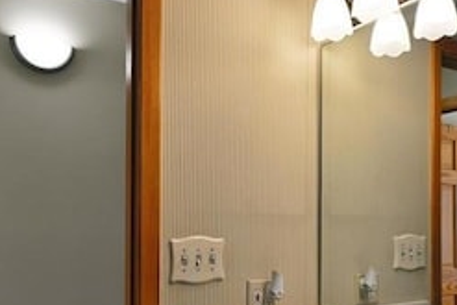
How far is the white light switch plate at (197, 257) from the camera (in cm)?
138.4
